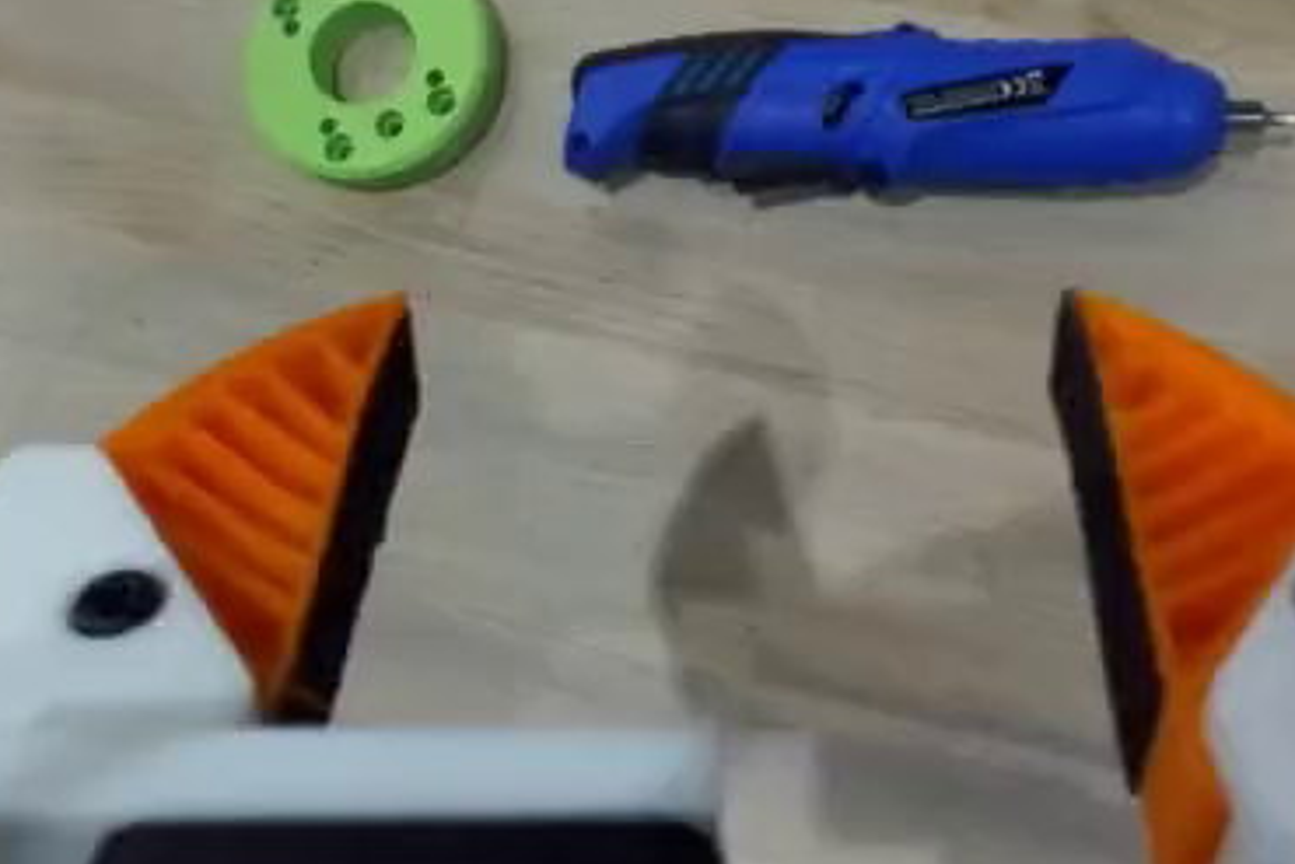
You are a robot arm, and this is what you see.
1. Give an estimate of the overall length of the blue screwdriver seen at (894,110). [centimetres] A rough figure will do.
~22 centimeters
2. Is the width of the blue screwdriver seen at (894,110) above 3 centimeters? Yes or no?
yes
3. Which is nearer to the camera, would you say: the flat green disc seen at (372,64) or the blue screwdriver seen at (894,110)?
the blue screwdriver
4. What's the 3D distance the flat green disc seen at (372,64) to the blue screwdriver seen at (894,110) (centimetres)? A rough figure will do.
~19 centimeters
